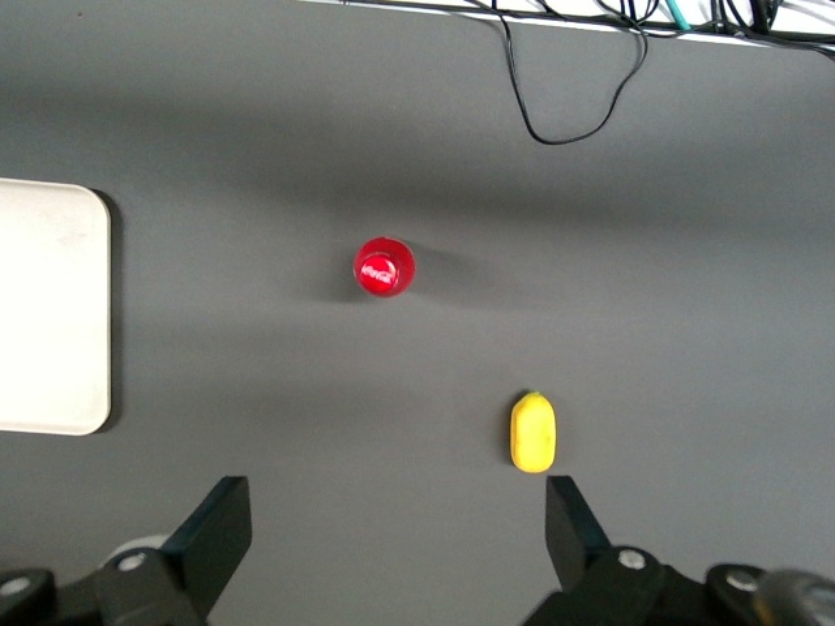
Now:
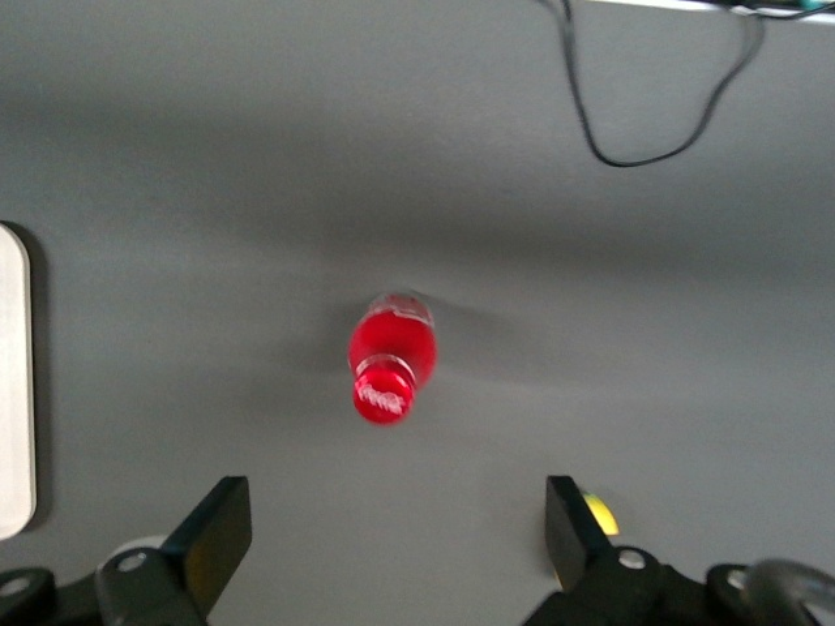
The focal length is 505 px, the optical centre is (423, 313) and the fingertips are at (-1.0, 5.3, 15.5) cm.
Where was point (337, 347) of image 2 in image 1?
[341, 281]
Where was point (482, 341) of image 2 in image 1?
[450, 275]
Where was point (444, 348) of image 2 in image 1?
[421, 280]
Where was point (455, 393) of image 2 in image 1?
[431, 316]
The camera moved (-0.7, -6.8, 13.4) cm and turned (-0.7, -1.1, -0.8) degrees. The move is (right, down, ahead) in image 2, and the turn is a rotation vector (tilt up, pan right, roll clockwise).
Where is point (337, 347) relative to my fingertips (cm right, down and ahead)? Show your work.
Match in image 1: (341, 281)
Lens distortion: small
With the camera's turn undone = (341, 281) rotated by (0.7, 1.1, 0.8) degrees = (351, 274)
Shift in y = 274 − 347 = -73 px
Pixels from centre = 274 − 313 = -39 px
Depth = (focal length × move down − pixels from centre × move ahead) / shift = (505 × (-6.8) − (-39) × 13.4) / (-73) = (-3434 − (-522.6)) / (-73) = -2911.4 / (-73) = 39.9 cm
Right of the camera = (x − centre x) × depth / focal length = (337 − 423) × 39.9 / 505 = -6.8 cm
Down from the camera = (y − centre y) × depth / focal length = (347 − 313) × 39.9 / 505 = 2.7 cm
Offset = (right, down, depth) − fingertips = (-6.8, 2.7, 39.9) − (-1.0, 5.3, 15.5) = (-5.8, -2.6, 24.4) cm
If I closed now, would that point be between the fingertips? no
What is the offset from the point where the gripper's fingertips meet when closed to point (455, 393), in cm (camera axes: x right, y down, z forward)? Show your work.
Match in image 1: (431, 316)
Lens distortion: small
With the camera's turn undone = (431, 316) rotated by (0.7, 1.1, 0.8) degrees = (441, 310)
Shift in y = 310 − 393 = -83 px
Pixels from centre = 310 − 313 = -3 px
Depth = (focal length × move down − pixels from centre × move ahead) / shift = (505 × (-6.8) − (-3) × 13.4) / (-83) = (-3434 − (-40.2)) / (-83) = -3393.8 / (-83) = 40.9 cm
Right of the camera = (x − centre x) × depth / focal length = (455 − 423) × 40.9 / 505 = 2.6 cm
Down from the camera = (y − centre y) × depth / focal length = (393 − 313) × 40.9 / 505 = 6.5 cm
Offset = (right, down, depth) − fingertips = (2.6, 6.5, 40.9) − (-1.0, 5.3, 15.5) = (3.6, 1.2, 25.4) cm
If I closed now, would that point be between the fingertips? no
